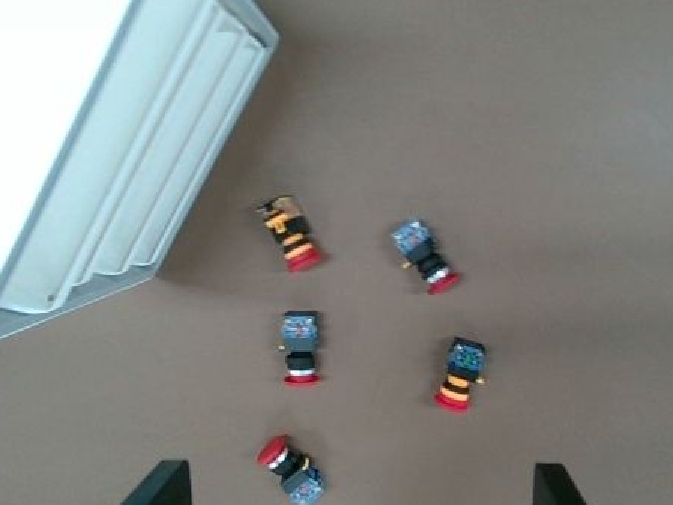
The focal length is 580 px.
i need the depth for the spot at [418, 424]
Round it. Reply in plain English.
Along the camera's viewing axis, the spot at [418, 424] is 25 in out.

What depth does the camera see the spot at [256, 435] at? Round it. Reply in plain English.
Seen from the camera, the spot at [256, 435] lies at a depth of 26 in.

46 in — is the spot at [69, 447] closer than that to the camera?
yes

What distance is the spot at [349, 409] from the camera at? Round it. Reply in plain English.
In camera coordinates, the spot at [349, 409] has a depth of 26 in.

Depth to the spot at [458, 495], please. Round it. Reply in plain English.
The distance from the camera to the spot at [458, 495] is 26 in.

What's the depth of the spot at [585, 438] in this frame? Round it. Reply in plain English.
Relative to the camera, the spot at [585, 438] sits at a depth of 25 in.

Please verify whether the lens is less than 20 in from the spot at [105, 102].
yes

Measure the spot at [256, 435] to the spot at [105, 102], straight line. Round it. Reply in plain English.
The direct distance between the spot at [256, 435] and the spot at [105, 102] works out to 17 in.

